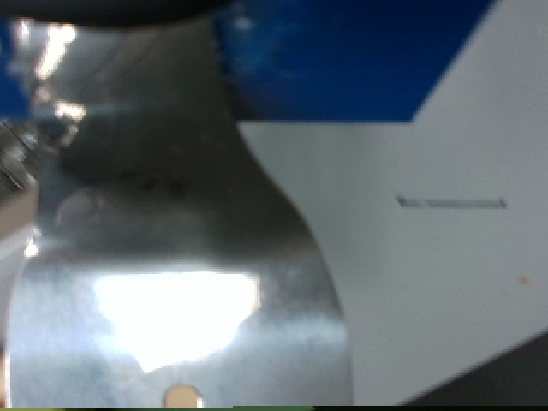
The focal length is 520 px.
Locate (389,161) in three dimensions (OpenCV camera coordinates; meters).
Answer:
(0.039, -0.015, 0.191)

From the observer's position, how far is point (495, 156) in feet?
0.65

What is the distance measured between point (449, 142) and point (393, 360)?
0.11 m

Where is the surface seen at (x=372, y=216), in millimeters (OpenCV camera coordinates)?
(35, 5, 202)

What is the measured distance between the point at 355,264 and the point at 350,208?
0.091 feet

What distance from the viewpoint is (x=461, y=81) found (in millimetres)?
179

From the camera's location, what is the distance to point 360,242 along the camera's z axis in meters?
0.21

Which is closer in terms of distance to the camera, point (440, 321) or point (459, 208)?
point (459, 208)

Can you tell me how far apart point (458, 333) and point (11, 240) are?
193 mm

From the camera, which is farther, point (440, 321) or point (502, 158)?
point (440, 321)

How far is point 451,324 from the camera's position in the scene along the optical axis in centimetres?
24.1

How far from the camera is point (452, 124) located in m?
0.19

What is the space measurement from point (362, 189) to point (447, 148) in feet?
0.11

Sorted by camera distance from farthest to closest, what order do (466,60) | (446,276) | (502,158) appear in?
(446,276), (502,158), (466,60)

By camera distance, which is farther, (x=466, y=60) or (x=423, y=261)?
(x=423, y=261)

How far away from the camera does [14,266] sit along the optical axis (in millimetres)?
190

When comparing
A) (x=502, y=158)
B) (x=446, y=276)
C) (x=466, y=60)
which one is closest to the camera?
(x=466, y=60)

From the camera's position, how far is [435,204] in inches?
8.05

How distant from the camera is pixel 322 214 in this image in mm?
198

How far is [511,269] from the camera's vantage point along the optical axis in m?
0.23

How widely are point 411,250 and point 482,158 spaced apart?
46mm

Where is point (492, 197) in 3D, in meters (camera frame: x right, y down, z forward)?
(0.083, -0.002, 0.207)
